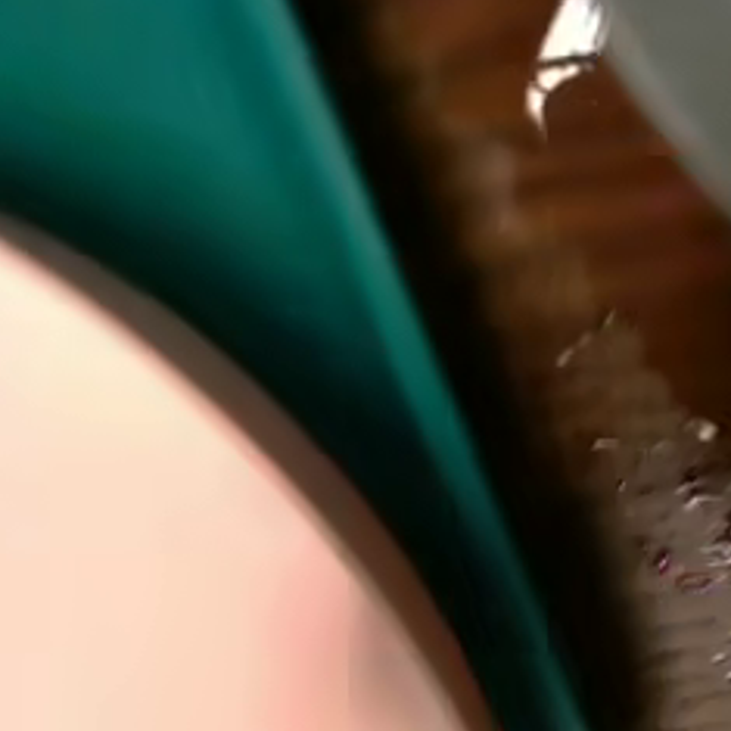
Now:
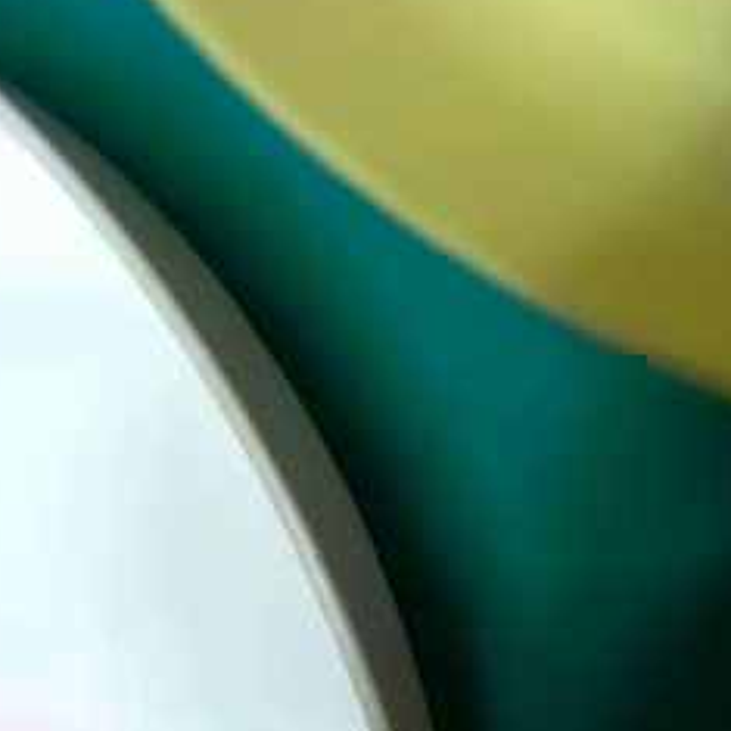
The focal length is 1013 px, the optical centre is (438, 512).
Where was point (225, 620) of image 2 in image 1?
out of view
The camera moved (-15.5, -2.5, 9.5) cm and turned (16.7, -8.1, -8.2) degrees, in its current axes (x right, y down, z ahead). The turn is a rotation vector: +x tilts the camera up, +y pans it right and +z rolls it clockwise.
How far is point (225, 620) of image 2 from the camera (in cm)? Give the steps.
Match in image 1: out of view, so can't triangulate
Depth ≈ 10.6 cm
